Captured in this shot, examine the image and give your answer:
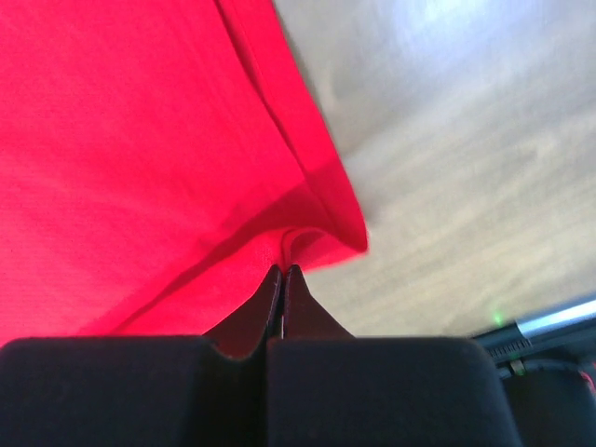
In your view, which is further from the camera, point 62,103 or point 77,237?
point 77,237

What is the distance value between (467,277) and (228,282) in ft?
0.45

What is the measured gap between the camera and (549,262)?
198 mm

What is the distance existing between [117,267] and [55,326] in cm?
9.3

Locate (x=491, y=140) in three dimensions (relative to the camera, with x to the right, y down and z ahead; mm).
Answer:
(80, -36, 153)

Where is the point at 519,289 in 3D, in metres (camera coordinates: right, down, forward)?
(0.129, 0.038, 0.214)

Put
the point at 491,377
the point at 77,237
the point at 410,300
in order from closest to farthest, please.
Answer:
the point at 491,377
the point at 77,237
the point at 410,300

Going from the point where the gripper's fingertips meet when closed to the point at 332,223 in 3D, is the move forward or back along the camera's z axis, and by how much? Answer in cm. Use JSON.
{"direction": "forward", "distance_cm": 3.2}

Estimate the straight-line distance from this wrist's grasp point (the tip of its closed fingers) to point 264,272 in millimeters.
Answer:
55

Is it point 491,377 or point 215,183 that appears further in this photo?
point 215,183

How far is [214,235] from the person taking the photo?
0.625ft

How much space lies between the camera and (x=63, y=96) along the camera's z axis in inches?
5.70

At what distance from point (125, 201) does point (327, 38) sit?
121 millimetres

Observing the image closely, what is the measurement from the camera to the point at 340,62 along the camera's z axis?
13.6cm

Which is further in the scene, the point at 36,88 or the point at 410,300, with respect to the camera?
the point at 410,300

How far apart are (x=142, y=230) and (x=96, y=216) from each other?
2.3cm

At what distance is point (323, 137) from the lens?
15.2 cm

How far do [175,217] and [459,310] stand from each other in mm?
180

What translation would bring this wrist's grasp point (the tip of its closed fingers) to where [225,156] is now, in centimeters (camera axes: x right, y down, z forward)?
(-2.7, -5.0, 1.1)

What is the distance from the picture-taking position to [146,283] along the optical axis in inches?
8.71

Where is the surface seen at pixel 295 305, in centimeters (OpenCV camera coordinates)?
(-0.1, 2.2, 10.0)

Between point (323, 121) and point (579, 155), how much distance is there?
0.11m

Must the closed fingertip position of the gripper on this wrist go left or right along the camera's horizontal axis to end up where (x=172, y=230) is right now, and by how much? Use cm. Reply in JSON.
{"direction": "left", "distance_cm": 6.1}

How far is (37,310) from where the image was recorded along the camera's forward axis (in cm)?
24.8

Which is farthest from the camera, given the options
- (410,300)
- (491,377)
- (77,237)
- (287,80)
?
(410,300)

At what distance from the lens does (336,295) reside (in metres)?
0.23

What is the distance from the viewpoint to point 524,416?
0.733 feet
